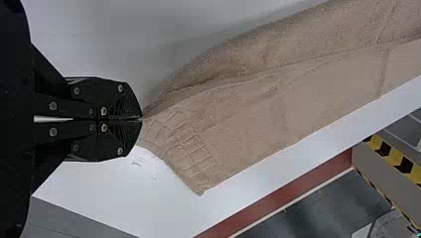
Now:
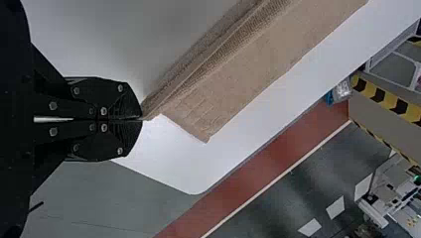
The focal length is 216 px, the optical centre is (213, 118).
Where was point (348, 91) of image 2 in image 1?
hidden
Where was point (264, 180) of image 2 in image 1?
[256, 215]
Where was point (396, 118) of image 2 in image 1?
[400, 176]
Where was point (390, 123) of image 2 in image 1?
[393, 180]
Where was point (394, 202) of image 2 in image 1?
out of view
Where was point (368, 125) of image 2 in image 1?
[372, 177]
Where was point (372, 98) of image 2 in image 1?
[377, 151]
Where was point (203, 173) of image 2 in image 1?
[180, 228]
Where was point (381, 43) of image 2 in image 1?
[382, 124]
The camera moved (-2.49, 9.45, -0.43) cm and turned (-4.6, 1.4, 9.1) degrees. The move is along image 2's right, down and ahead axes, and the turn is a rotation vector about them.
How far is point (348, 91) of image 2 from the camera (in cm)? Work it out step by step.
Match in image 1: hidden, so can't triangulate
Depth ~ 197.5 cm
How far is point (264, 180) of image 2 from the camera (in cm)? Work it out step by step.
Match in image 1: (256, 215)
Lens distortion: small
Corrected for the turn = (256, 215) rotated by (4.6, -1.4, -9.1) degrees = (262, 187)
Disparity in y = 187 - 180 = 7 px, too small to triangulate
Depth ~ 279.1 cm
